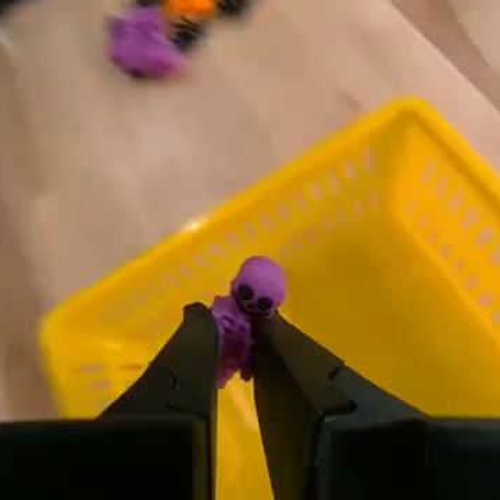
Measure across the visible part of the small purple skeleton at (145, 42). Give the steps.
Real size ≈ 3.7 cm
Opposite edges: (111, 59), (166, 32)
Size in pixels = √((166 - 111)² + (59 - 32)²) = 61 px
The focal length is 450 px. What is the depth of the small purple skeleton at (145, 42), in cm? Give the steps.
Distance from the camera = focal length · real size / size in pixels = 450 · 3.7 / 61 = 27.3 cm
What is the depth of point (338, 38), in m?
0.228
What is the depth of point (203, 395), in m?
0.064
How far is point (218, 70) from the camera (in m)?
0.246
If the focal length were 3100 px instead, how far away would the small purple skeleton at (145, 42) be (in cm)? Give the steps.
Distance from the camera = focal length · real size / size in pixels = 3100 · 3.7 / 61 = 188.0 cm
